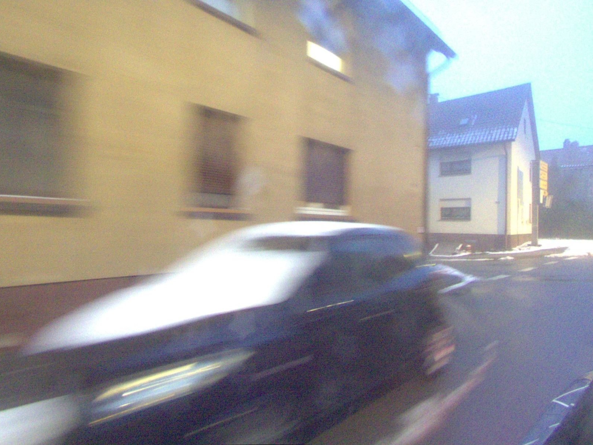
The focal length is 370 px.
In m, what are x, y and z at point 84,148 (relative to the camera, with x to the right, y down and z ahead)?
(-2.52, -0.85, 4.18)

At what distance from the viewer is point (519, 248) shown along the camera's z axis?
70.4ft

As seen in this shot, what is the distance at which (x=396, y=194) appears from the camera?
9833 mm

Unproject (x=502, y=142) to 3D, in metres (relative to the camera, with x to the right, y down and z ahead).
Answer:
(11.73, -4.40, 21.94)

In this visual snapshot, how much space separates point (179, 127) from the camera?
5.10 meters

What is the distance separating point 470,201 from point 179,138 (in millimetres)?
21709

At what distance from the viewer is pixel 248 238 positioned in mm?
3300

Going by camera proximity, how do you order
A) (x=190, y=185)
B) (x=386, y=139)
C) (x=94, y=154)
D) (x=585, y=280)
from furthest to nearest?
(x=585, y=280) > (x=386, y=139) > (x=190, y=185) > (x=94, y=154)

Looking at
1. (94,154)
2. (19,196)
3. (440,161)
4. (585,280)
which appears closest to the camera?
(19,196)

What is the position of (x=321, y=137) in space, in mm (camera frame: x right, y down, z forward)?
(490, -1658, 7494)

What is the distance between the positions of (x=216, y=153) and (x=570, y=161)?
42.2 meters

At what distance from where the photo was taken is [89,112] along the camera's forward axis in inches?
166

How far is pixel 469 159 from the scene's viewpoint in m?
23.4

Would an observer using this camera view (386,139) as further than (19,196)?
Yes

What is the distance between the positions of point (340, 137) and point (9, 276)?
6.28 m

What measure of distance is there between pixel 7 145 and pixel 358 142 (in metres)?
6.61

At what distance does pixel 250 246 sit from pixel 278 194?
3434mm

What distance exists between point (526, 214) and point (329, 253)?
24.2 meters

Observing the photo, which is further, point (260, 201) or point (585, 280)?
point (585, 280)

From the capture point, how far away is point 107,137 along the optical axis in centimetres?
438

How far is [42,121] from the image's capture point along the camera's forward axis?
4029 mm

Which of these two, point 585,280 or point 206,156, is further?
point 585,280

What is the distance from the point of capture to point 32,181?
3966 mm
